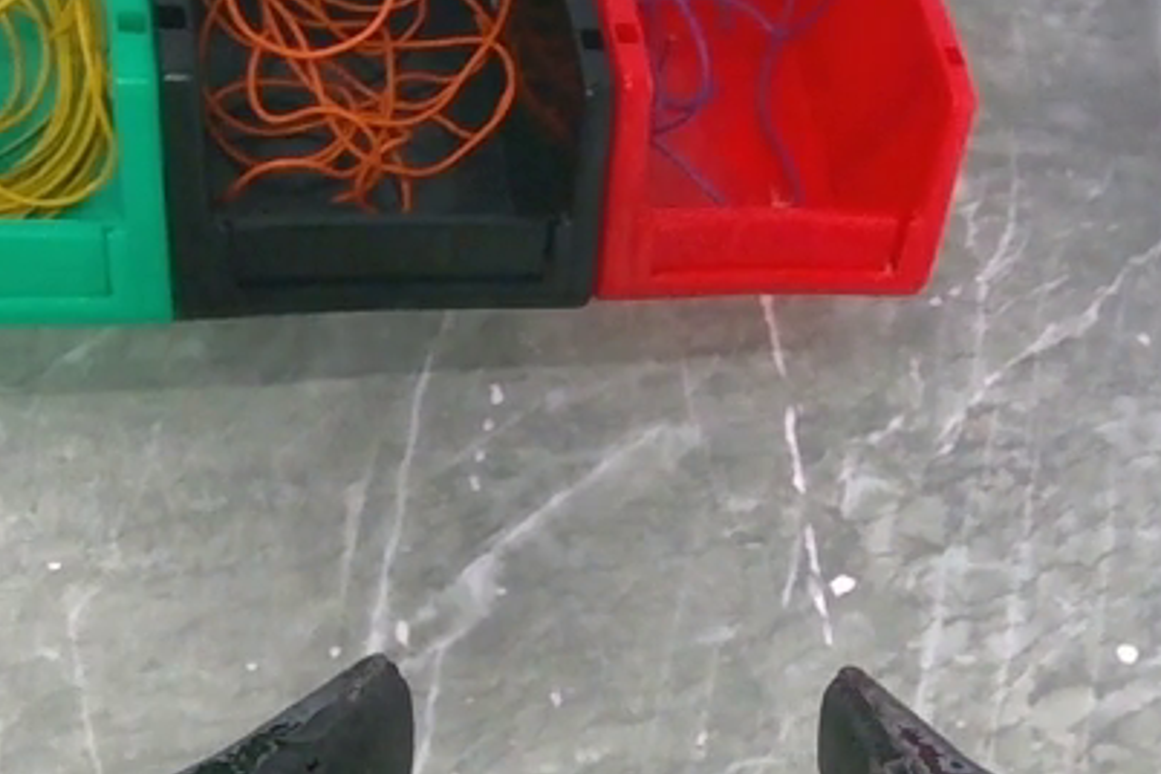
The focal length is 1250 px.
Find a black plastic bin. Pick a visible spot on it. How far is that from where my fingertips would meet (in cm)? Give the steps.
Where the fingertips would meet: at (612, 680), depth ≈ 14.9 cm
Black plastic bin: at (492, 244), depth ≈ 36.5 cm
Forward = object depth - fingertip depth = 36.5 - 14.9 = 21.6 cm
Right of the fingertips ≈ -4.4 cm
Down from the fingertips ≈ -10.2 cm
Distance = √(forward² + right² + down²) = √(21.6² + (-4.4)² + (-10.2)²) = 24.3 cm
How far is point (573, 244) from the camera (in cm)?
37.0
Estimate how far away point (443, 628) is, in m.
0.368
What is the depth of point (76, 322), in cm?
33.5
